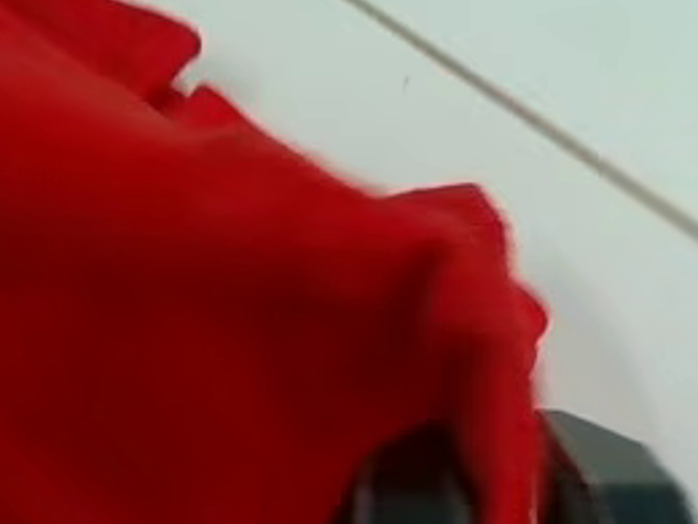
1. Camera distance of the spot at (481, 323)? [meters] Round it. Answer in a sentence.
The camera is separated from the spot at (481, 323) by 0.08 meters.
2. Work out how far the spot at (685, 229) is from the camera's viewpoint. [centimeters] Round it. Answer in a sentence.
In camera coordinates, the spot at (685, 229) has a depth of 19 centimeters.
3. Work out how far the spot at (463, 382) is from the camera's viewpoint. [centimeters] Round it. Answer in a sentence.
Looking through the camera, the spot at (463, 382) is about 8 centimeters away.
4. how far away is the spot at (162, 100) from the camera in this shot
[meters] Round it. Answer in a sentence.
Looking through the camera, the spot at (162, 100) is about 0.19 meters away.
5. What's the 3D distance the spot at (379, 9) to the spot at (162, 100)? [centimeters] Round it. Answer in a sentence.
The segment joining the spot at (379, 9) and the spot at (162, 100) has a length of 6 centimeters.
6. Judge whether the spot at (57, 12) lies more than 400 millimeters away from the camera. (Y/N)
N.
